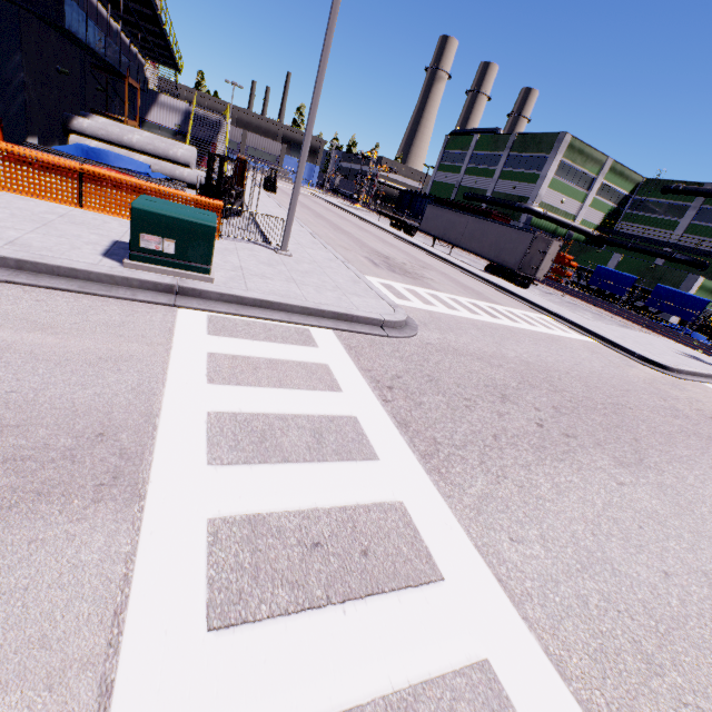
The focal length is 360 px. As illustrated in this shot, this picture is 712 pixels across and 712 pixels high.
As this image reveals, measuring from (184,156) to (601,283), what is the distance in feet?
120

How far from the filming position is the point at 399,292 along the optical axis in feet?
41.3

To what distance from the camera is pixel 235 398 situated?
4.38 meters

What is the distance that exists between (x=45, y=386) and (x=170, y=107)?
1571 inches

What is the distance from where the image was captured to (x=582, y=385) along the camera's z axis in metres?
9.18

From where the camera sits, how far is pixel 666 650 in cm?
306

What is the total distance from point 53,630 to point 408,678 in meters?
2.14

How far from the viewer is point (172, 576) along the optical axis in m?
2.43

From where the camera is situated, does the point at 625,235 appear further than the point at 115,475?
Yes

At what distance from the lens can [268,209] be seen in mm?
20281

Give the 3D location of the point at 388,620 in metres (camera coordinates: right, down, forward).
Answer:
(0.24, 1.93, 2.60)

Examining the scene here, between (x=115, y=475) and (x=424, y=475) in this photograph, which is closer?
(x=115, y=475)

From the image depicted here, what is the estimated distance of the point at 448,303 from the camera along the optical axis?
44.0 ft

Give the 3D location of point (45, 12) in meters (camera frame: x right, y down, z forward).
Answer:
(-10.61, -11.71, 12.15)

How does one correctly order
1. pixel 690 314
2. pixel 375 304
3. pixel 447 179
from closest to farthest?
pixel 375 304, pixel 690 314, pixel 447 179

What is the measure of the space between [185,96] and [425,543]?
94.5 m

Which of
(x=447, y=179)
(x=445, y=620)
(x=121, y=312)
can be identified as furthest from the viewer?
(x=447, y=179)

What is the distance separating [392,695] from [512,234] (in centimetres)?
2795

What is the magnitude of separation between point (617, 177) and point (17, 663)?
6110 cm

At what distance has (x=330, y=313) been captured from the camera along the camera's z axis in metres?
7.66

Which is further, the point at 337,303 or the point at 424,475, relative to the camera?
the point at 337,303

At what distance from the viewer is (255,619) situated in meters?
2.35

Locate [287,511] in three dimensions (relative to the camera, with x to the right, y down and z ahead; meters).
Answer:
(-0.61, 1.38, 3.17)
